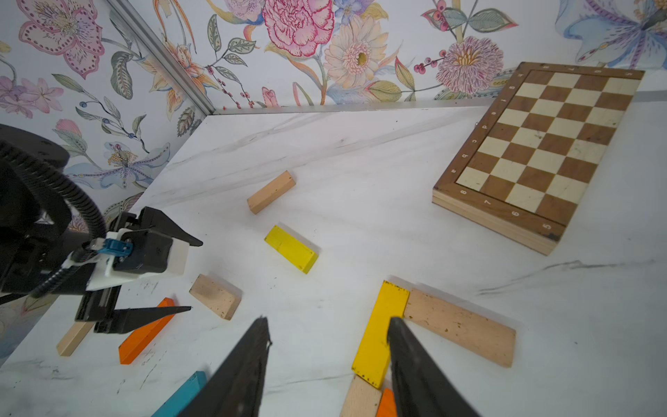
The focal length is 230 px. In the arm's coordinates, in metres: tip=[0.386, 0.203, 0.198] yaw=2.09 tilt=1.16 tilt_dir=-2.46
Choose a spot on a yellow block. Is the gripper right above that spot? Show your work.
Yellow block: pixel (371, 361)
Going straight down, the gripper lands at: (389, 370)
Offset right in the image ≈ -0.016 m
Offset up in the image ≈ 0.007 m
Image right, in the arm's axes = (cos(yaw), sin(yaw)) = (cos(2.09), sin(2.09)) = (-0.496, 0.868)
Image up, in the arm's axes = (-sin(yaw), cos(yaw)) = (-0.868, -0.496)
Move = offset right × image right + offset up × image up = -0.016 × (-0.496, 0.868) + 0.007 × (-0.868, -0.496) = (0.002, -0.017) m
Goal = tip + move = (0.386, 0.203) + (0.002, -0.017) = (0.388, 0.186) m
Length of the move = √(0.002² + (-0.017)²) = 0.017 m
Lined up (within 0.02 m)? 0.017 < 0.02, so yes
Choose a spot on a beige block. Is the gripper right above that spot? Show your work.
Beige block: pixel (216, 297)
Going straight down, the gripper lands at: (389, 370)
Offset right in the image ≈ -0.230 m
Offset up in the image ≈ 0.083 m
Image right, in the arm's axes = (cos(yaw), sin(yaw)) = (cos(2.09), sin(2.09)) = (-0.496, 0.868)
Image up, in the arm's axes = (-sin(yaw), cos(yaw)) = (-0.868, -0.496)
Move = offset right × image right + offset up × image up = -0.230 × (-0.496, 0.868) + 0.083 × (-0.868, -0.496) = (0.042, -0.241) m
Goal = tip + move = (0.386, 0.203) + (0.042, -0.241) = (0.428, -0.038) m
Length of the move = √(0.042² + (-0.241)²) = 0.245 m
Lined up (within 0.02 m)? 0.245 ≥ 0.02, so no
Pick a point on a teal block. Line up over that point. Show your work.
Teal block: pixel (198, 377)
Going straight down, the gripper lands at: (389, 370)
Offset right in the image ≈ -0.230 m
Offset up in the image ≈ -0.003 m
Image right, in the arm's axes = (cos(yaw), sin(yaw)) = (cos(2.09), sin(2.09)) = (-0.496, 0.868)
Image up, in the arm's axes = (-sin(yaw), cos(yaw)) = (-0.868, -0.496)
Move = offset right × image right + offset up × image up = -0.230 × (-0.496, 0.868) + (-0.003) × (-0.868, -0.496) = (0.117, -0.198) m
Goal = tip + move = (0.386, 0.203) + (0.117, -0.198) = (0.503, 0.005) m
Length of the move = √(0.117² + (-0.198)²) = 0.230 m
Lined up to begin with (within 0.02 m)? 0.230 ≥ 0.02, so no
